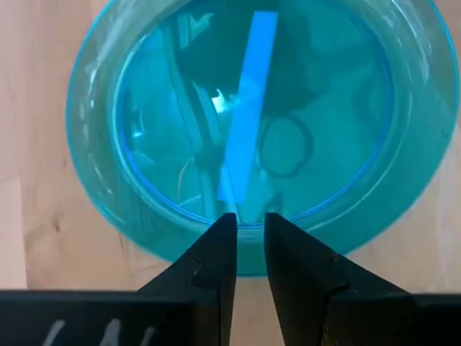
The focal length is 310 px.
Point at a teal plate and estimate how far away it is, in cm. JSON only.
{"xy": [257, 107], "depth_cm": 13.4}
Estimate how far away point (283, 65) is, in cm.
13.7
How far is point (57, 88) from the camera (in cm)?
16.0
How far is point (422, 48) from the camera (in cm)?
12.7
